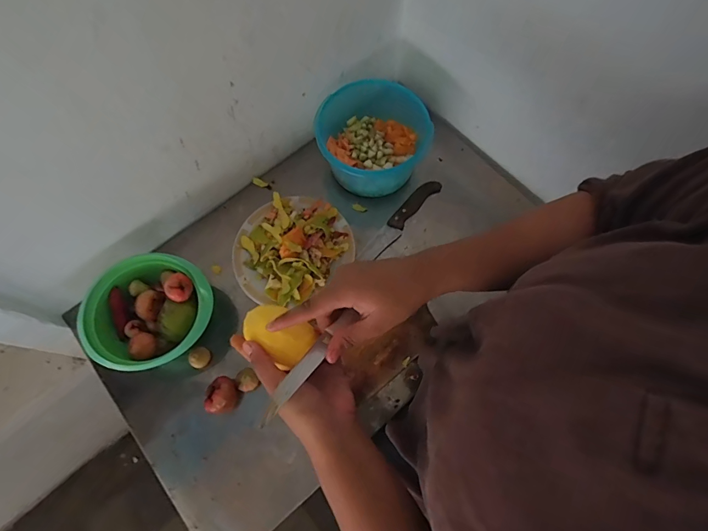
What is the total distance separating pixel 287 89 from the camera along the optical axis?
2.154 feet

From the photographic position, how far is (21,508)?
1158mm

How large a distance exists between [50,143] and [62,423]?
0.917 m

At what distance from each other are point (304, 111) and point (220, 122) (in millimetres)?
171

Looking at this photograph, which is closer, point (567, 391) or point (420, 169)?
point (567, 391)

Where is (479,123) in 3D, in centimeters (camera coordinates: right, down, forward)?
(24.3, -27.5, 75.2)

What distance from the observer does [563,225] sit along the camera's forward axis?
0.381 meters

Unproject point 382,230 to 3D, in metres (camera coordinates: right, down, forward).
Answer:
(0.054, -0.065, 0.730)

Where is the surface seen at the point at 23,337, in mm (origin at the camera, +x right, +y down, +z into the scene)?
(-518, 113, 611)

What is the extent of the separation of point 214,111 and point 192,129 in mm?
43

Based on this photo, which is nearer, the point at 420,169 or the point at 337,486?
the point at 337,486

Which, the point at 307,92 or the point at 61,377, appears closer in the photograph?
the point at 307,92

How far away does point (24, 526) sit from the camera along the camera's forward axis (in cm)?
118.9

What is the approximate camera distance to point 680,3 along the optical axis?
1.641 ft

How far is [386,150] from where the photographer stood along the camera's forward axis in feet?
2.415

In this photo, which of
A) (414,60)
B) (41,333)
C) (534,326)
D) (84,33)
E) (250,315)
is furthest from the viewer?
(414,60)

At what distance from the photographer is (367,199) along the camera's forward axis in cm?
78.0

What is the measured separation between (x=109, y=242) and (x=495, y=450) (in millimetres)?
648

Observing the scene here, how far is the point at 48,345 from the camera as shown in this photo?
661mm

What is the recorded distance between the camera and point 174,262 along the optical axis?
0.638m

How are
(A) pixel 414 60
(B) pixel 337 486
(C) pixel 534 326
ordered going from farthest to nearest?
(A) pixel 414 60 → (B) pixel 337 486 → (C) pixel 534 326

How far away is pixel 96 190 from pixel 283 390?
45.4 cm

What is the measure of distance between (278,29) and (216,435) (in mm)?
629
